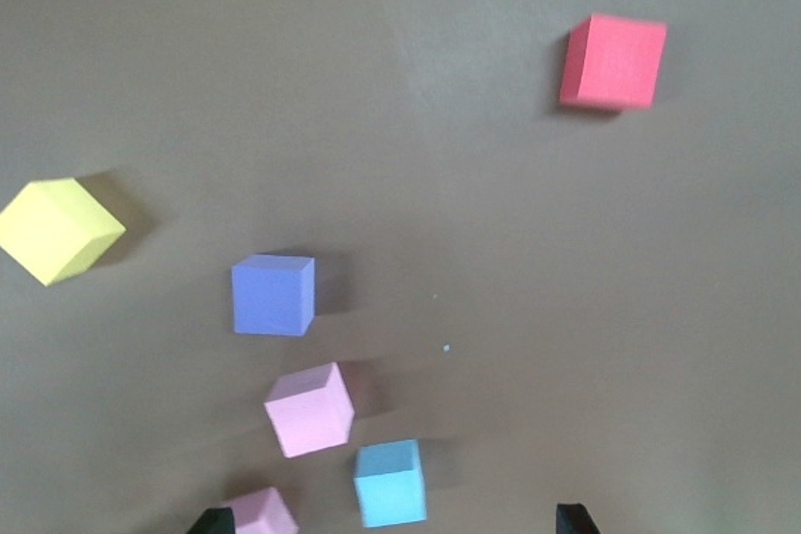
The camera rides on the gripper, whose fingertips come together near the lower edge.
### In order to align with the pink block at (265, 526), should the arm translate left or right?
left

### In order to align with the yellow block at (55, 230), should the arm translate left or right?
left

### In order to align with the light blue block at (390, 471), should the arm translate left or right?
left

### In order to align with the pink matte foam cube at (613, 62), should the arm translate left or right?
right

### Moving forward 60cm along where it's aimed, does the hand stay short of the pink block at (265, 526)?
no

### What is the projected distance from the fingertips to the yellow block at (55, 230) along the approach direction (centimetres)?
30cm

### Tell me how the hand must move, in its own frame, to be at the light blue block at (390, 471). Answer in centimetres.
left by 3cm, then down by 13cm, then forward by 36cm

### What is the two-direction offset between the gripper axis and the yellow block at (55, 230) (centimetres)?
left by 30cm, then up by 10cm

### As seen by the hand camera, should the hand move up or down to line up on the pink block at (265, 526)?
down

